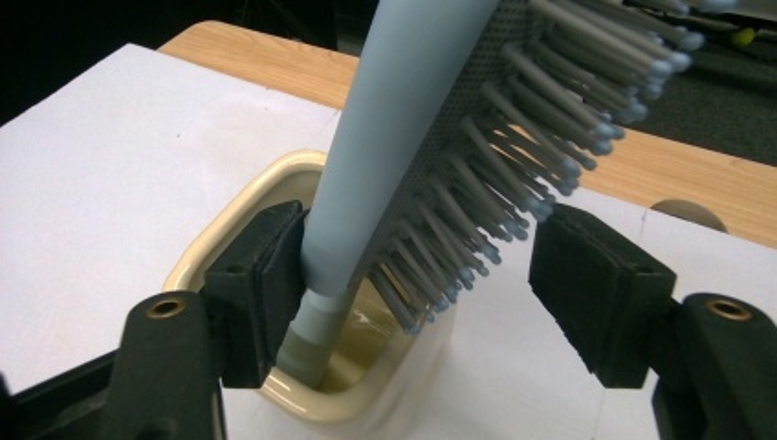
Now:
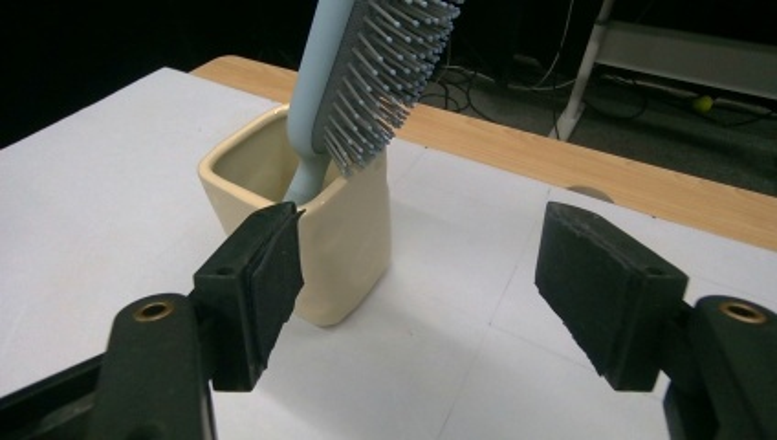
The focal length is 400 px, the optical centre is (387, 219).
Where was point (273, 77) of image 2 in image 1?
[265, 49]
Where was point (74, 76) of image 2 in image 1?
[32, 42]
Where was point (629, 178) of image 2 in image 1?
[738, 186]
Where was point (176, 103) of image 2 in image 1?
[147, 96]
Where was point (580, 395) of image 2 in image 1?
out of view
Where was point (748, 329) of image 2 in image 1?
on the gripper
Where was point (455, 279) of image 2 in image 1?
[536, 365]
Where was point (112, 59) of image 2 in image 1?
[76, 19]
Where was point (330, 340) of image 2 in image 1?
out of view
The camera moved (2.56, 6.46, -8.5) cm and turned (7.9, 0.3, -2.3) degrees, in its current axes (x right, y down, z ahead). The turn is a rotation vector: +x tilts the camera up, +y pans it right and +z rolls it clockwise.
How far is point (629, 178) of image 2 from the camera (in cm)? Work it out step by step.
Same point in image 1: (738, 186)
Lens distortion: small
Without the rotation = (738, 186) rotated by (-7.9, -0.3, 2.3) degrees = (734, 255)
Parallax in x = 734 - 629 = 105 px
Pixels from centre = 734 - 387 = 347 px
Depth = (focal length * move right - pixels from centre * move ahead) / parallax = (400 * 2.56 - 347 * (-8.5)) / 105 = (1024 - (-2949.5)) / 105 = 3973.5 / 105 = 37.8 cm
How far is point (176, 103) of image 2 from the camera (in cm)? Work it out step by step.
Same point in image 1: (147, 96)
Lens distortion: small
Without the rotation = (147, 96) rotated by (-7.9, -0.3, 2.3) degrees = (156, 145)
Parallax in y = 145 - 103 = 42 px
Pixels from centre = 145 - 219 = -74 px
Depth = (focal length * move down - pixels from centre * move ahead) / parallax = (400 * 6.46 - (-74) * (-8.5)) / 42 = (2584 - 629) / 42 = 1955 / 42 = 46.5 cm
